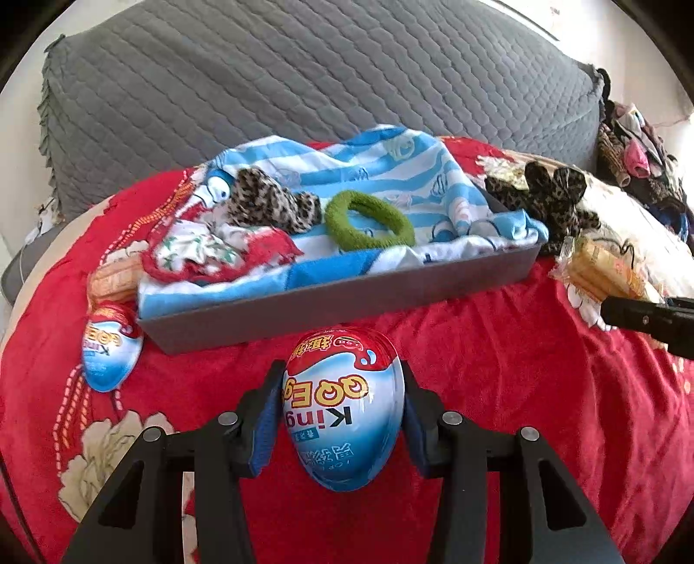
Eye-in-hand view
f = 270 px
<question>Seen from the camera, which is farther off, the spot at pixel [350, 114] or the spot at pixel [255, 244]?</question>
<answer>the spot at pixel [350, 114]</answer>
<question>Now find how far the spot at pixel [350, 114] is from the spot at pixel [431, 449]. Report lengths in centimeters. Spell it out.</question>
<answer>sixty-four centimetres</answer>
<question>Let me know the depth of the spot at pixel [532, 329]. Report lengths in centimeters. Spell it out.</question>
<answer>fifteen centimetres</answer>
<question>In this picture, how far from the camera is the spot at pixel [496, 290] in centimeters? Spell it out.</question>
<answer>eighteen centimetres</answer>
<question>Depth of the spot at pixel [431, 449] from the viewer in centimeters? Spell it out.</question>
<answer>seven centimetres</answer>
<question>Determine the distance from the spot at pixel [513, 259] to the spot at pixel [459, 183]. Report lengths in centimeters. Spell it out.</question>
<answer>ten centimetres</answer>
